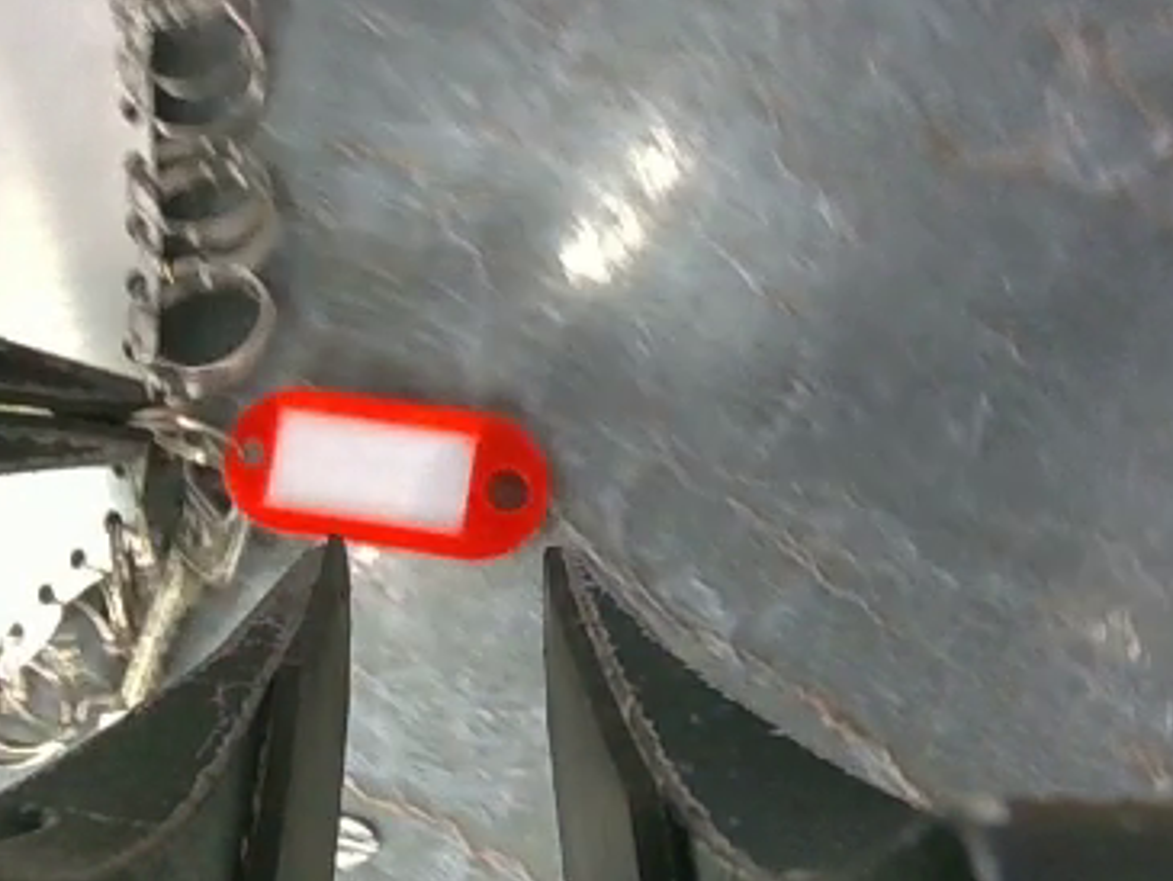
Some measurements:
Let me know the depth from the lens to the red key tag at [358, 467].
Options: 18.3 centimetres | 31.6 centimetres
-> 18.3 centimetres
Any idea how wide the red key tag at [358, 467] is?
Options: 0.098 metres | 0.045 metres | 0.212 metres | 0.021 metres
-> 0.021 metres
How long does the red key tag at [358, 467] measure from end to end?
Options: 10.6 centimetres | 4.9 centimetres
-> 4.9 centimetres
